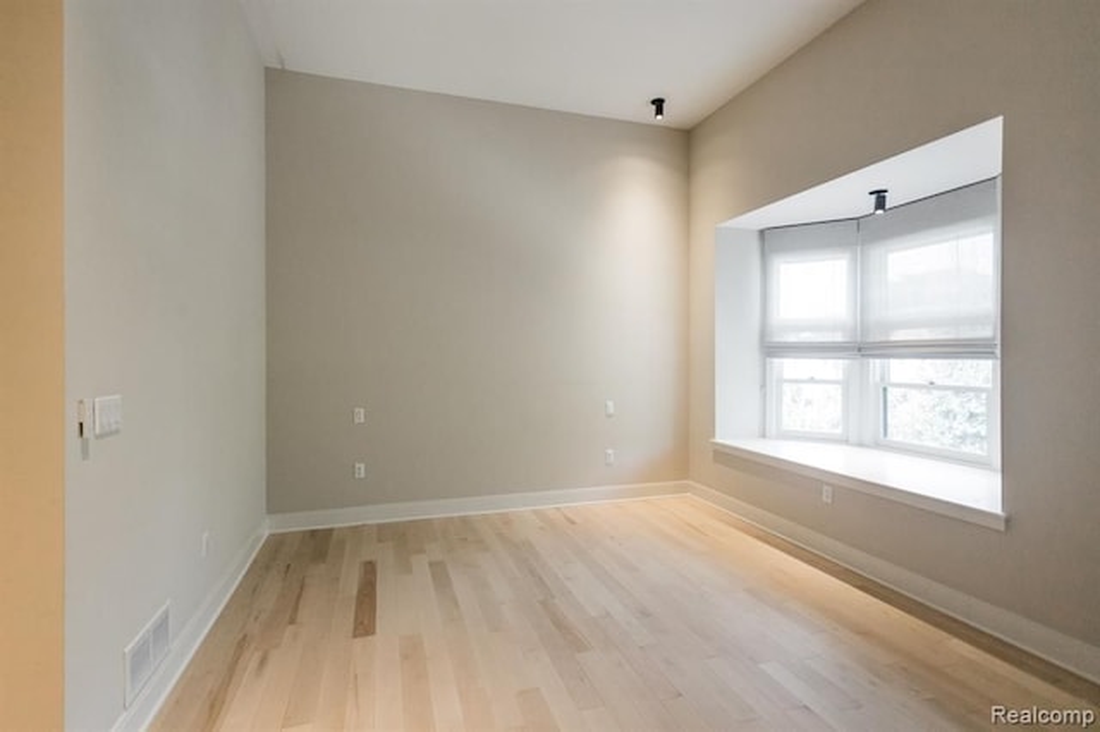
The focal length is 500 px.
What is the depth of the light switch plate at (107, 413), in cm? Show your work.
Opposite edges: (108, 395), (107, 436)
Physical size: about 12.7 cm
Size in pixels = sqrt((108 - 107)^2 + (436 - 395)^2) = 41 px
Depth = focal length * physical size / size in pixels = 500 * 12.7 / 41 = 154.9 cm
